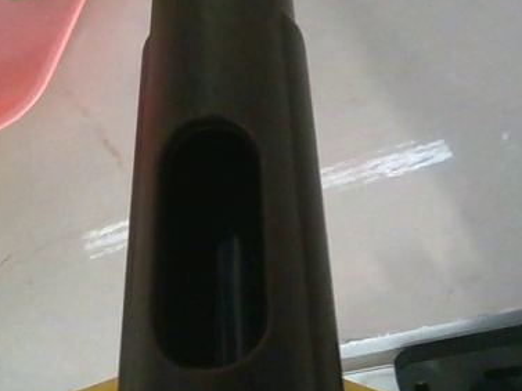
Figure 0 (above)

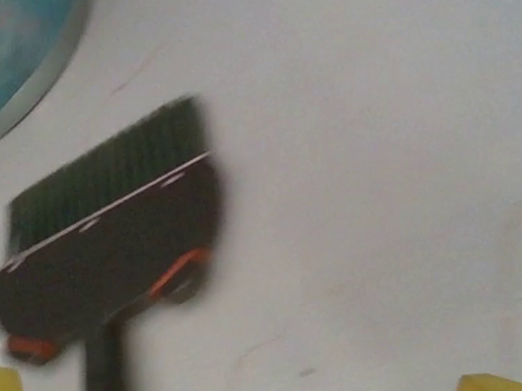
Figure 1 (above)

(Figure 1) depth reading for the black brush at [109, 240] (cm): 28
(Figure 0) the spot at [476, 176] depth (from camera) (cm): 21
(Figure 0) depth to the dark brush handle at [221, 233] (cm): 6
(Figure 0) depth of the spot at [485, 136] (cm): 20
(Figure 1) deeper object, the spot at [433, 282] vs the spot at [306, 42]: spot at [306, 42]
